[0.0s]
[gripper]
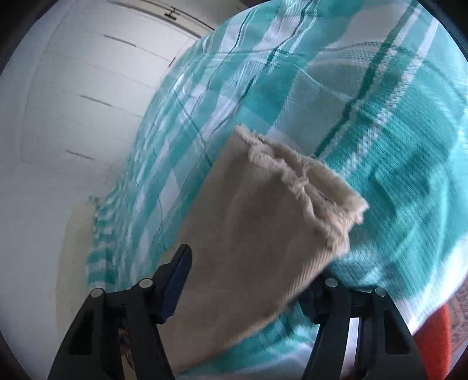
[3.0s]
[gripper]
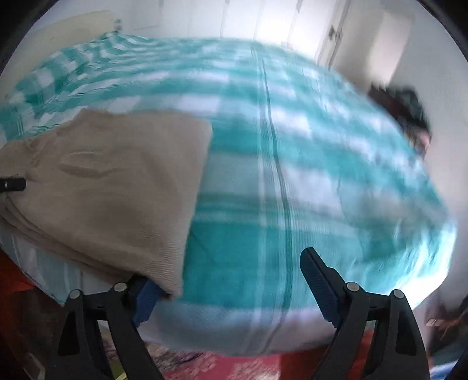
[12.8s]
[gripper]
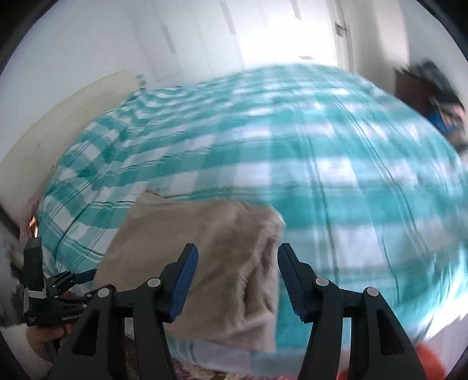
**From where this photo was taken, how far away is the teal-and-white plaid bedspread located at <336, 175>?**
Approx. 319 mm

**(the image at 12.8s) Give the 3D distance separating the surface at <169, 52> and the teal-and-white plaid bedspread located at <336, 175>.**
Approx. 2520 mm

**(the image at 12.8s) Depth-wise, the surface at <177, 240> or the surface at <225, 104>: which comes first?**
The surface at <177, 240>

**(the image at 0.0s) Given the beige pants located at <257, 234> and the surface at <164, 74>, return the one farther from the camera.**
The surface at <164, 74>

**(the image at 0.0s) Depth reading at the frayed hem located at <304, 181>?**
Approx. 87 mm

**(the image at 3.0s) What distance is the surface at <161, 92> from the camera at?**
Approx. 323 mm

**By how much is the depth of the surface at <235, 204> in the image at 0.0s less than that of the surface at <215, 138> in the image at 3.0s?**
110 mm

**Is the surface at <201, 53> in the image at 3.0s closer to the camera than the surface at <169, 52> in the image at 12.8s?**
Yes

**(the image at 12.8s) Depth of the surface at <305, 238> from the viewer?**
Approx. 248 mm

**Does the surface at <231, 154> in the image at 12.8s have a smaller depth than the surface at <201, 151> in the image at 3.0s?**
No

